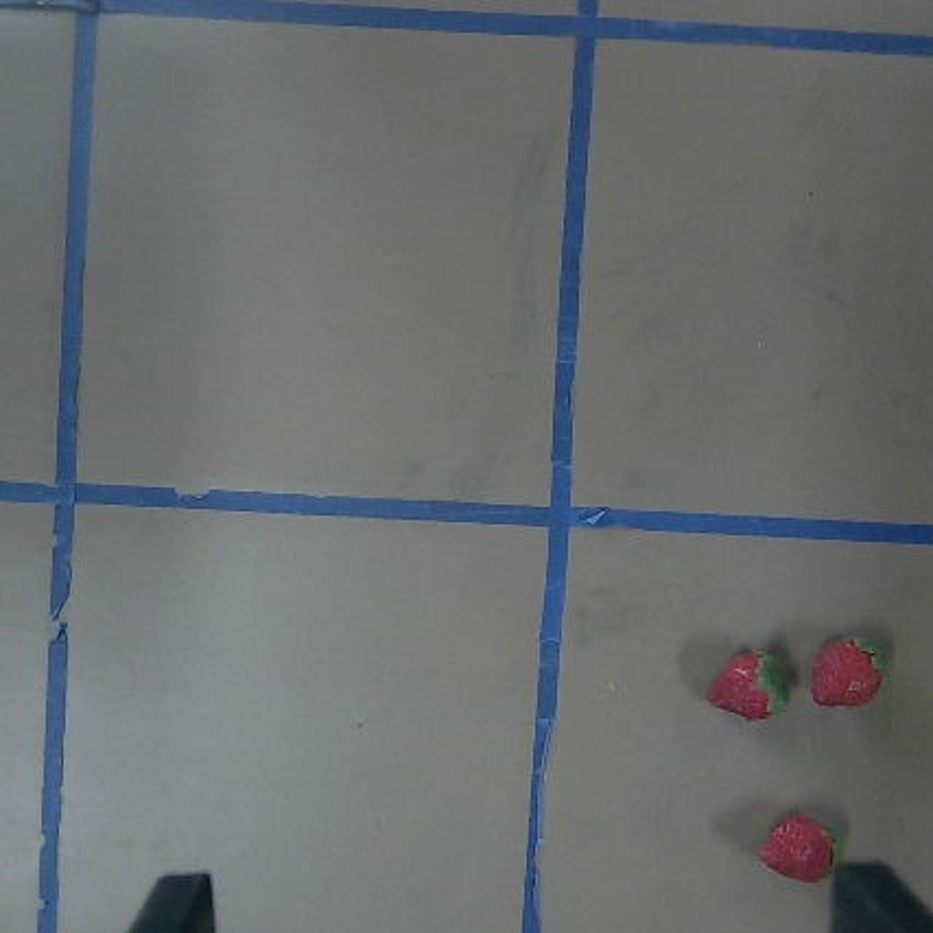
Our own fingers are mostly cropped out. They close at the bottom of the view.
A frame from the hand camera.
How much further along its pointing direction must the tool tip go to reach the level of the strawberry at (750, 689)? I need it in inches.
12.2in
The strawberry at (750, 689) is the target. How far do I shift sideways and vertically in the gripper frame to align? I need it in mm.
right 129mm, then down 50mm
